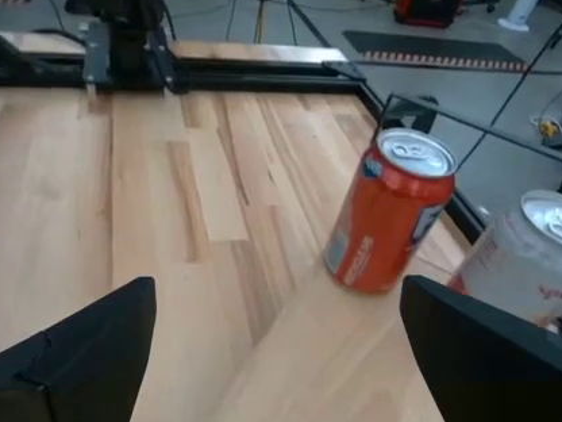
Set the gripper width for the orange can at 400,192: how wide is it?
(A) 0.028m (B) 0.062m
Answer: B
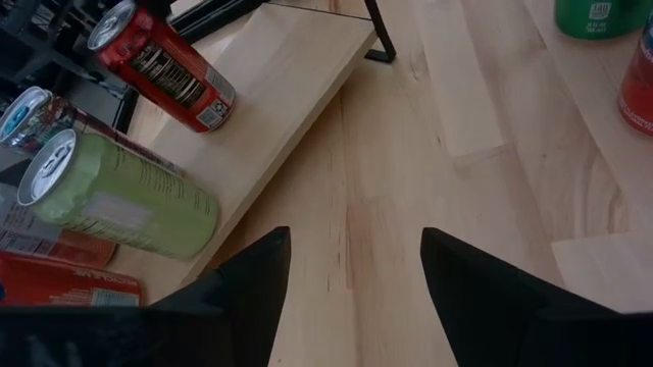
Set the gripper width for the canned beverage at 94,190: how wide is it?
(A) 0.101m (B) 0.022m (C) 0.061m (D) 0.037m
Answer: C
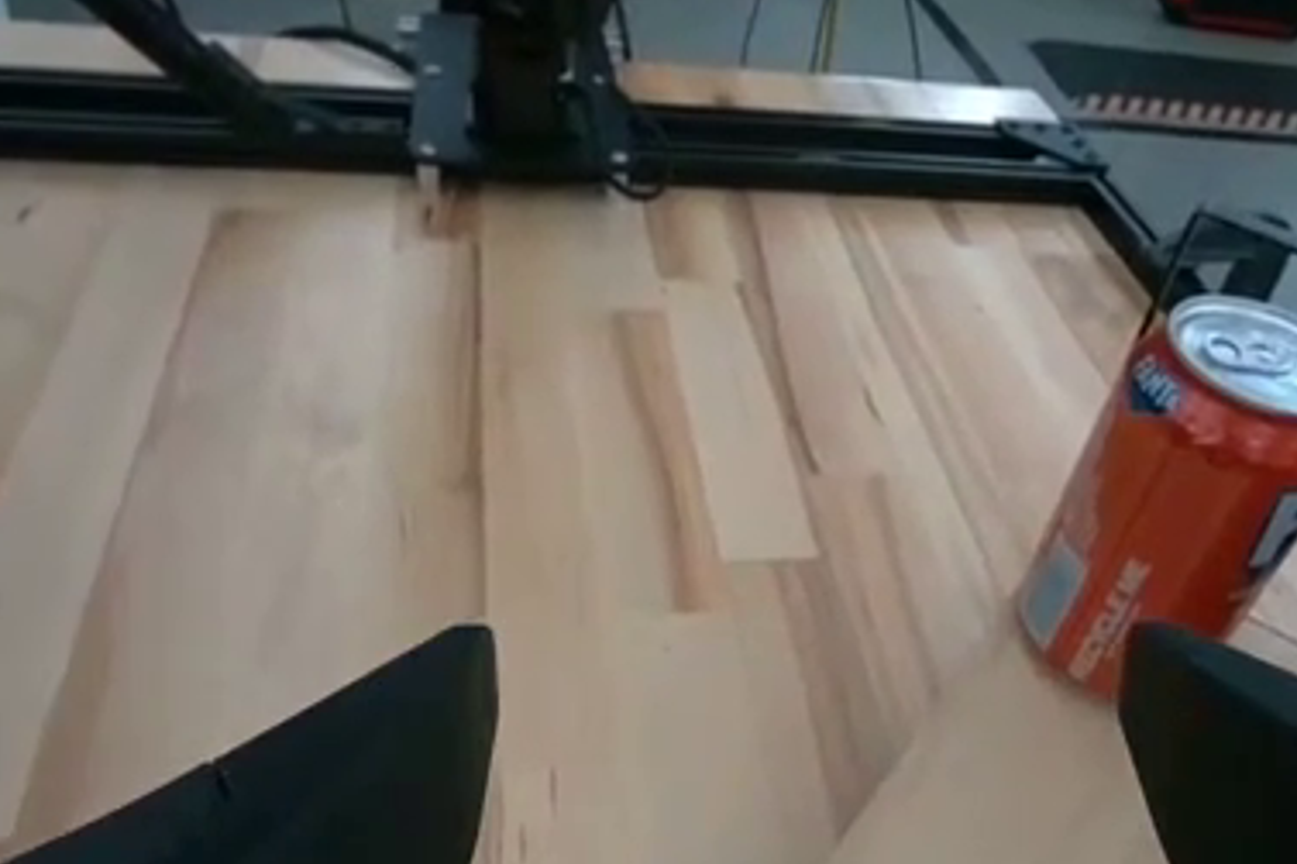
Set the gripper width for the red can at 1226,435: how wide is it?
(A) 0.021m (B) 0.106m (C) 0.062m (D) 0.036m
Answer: C
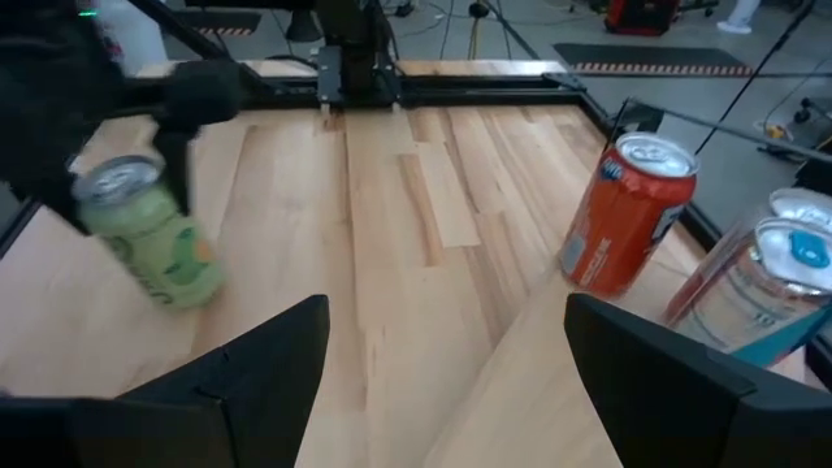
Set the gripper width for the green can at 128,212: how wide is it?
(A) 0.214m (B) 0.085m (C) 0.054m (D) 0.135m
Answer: C
